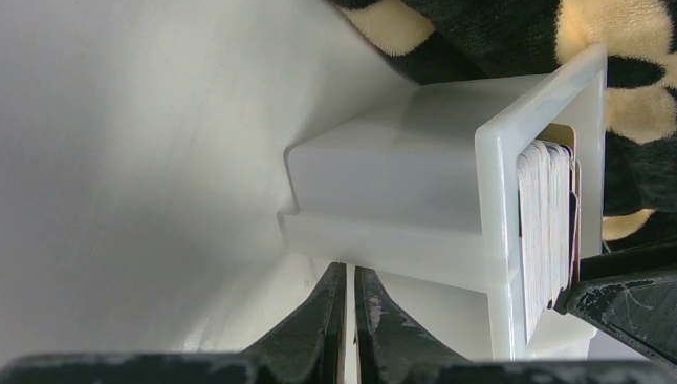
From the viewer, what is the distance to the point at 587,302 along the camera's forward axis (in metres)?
0.159

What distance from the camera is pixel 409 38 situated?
17.6 centimetres

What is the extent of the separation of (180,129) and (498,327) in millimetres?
100

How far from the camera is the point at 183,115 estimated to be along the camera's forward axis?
126mm

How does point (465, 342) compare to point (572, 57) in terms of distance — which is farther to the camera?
point (572, 57)

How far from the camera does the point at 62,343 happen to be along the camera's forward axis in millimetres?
104

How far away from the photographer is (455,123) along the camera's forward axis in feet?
0.474

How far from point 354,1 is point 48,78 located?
0.096 m

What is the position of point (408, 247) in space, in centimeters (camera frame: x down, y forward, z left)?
(1.6, 12.6, -2.0)

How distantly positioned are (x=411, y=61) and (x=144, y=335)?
14.3 cm

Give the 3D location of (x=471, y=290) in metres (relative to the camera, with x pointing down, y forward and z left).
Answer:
(0.026, 0.117, -0.035)

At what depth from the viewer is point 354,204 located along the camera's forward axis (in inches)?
5.49

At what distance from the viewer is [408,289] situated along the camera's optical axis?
0.451 feet

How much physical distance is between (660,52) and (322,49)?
0.130 meters

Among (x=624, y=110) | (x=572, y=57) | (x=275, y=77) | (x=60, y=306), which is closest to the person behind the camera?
(x=60, y=306)

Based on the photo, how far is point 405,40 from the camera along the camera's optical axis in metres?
0.178

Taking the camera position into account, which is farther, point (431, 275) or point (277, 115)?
point (277, 115)

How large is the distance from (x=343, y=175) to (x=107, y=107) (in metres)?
0.065

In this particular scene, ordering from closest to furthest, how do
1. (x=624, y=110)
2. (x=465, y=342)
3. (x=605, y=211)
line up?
(x=465, y=342), (x=624, y=110), (x=605, y=211)

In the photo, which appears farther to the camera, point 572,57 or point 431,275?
point 572,57

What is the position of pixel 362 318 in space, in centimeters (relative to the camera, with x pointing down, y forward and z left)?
(2.7, 9.4, -0.5)

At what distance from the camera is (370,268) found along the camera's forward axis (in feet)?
0.443

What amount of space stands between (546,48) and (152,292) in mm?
156
